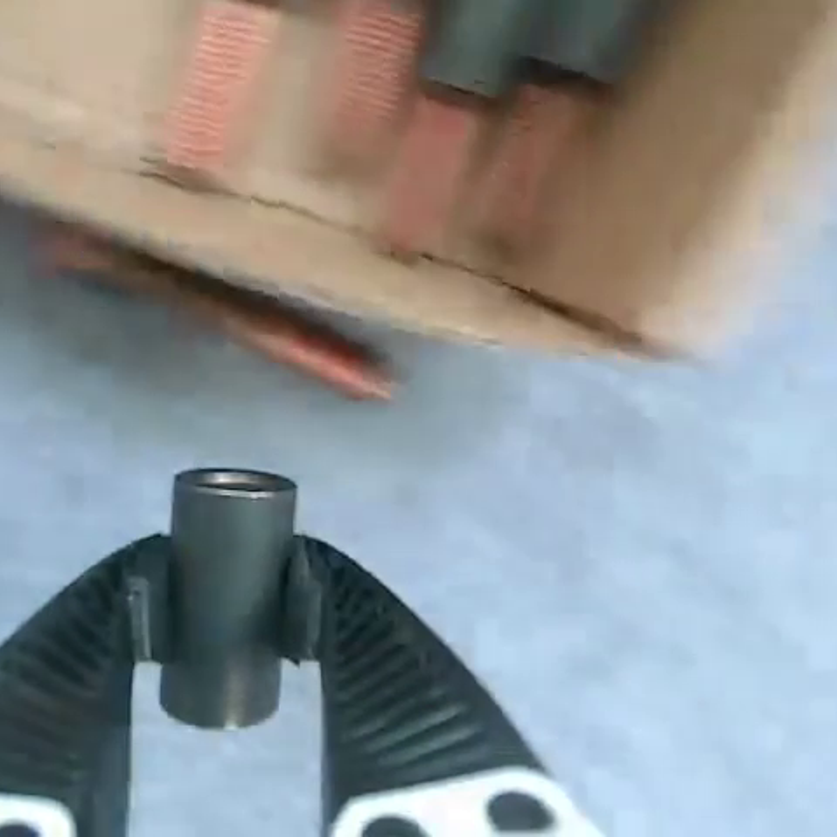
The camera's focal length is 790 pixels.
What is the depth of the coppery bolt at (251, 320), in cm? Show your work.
Physical span ≈ 8.0 cm
Opposite edges: (40, 227), (392, 382)
Span in pixels = sqrt((392 - 40)^2 + (382 - 227)^2) = 385 px
Depth = focal length * physical span / span in pixels = 790 * 8.0 / 385 = 16.4 cm
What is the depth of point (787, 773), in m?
0.183
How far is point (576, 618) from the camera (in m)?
0.175
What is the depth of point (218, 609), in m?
0.114
